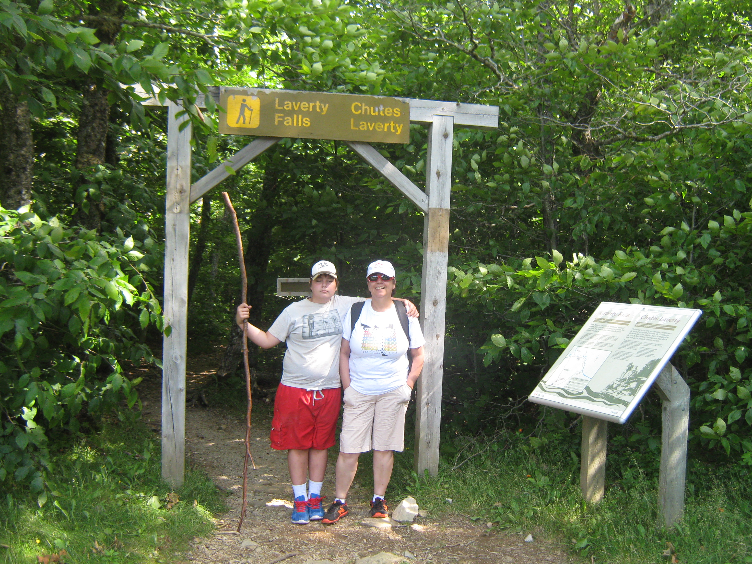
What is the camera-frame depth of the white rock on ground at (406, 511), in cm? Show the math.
Edge pixels: (392, 513), (418, 513)
Actual size parallel to the image plane ≈ 17.9 cm
Size in the image = 418 − 392 = 26 px
Focal length ≈ 590 px
Depth = focal length × actual size / size in the image = 590 × 17.9 / 26 = 406.2 cm
